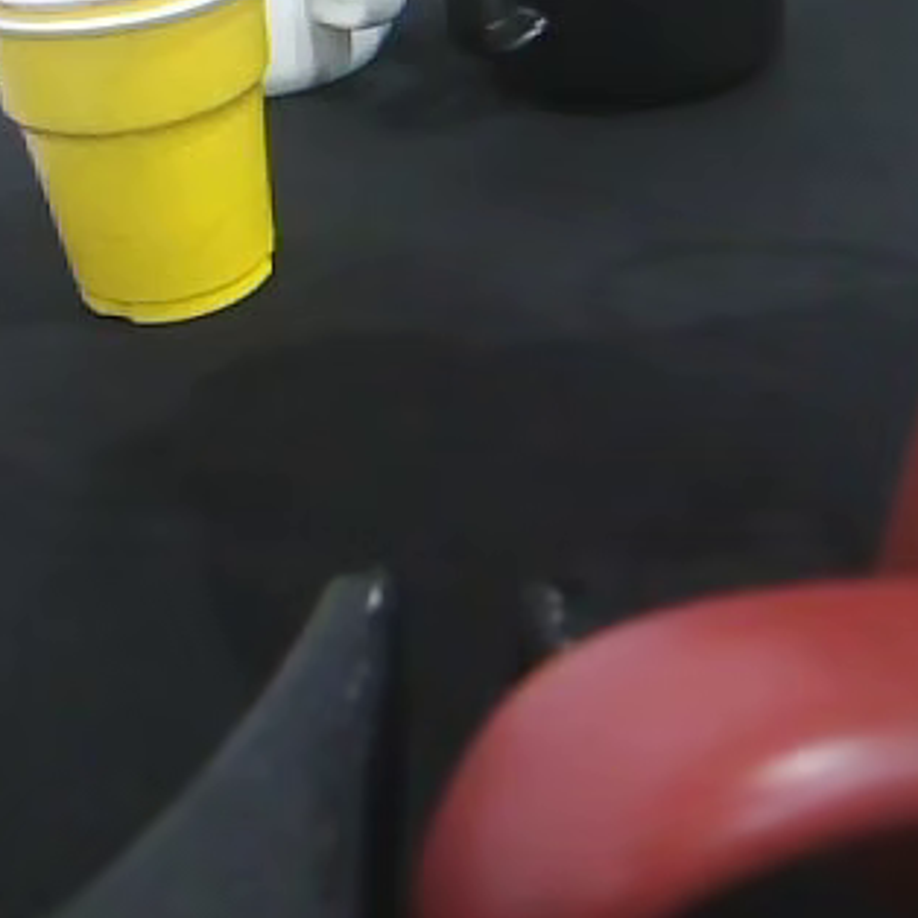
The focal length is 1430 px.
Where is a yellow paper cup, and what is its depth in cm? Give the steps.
Position in the image: (115, 7)
Opposite edges: (5, 110), (262, 101)
Apparent size = sqrt((262 - 5)^2 + (110 - 101)^2) = 257 px
Physical size ≈ 5.6 cm
Depth = focal length * physical size / apparent size = 1430 * 5.6 / 257 = 31.2 cm
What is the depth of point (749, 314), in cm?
30.7
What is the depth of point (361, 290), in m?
0.333
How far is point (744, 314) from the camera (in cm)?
30.7
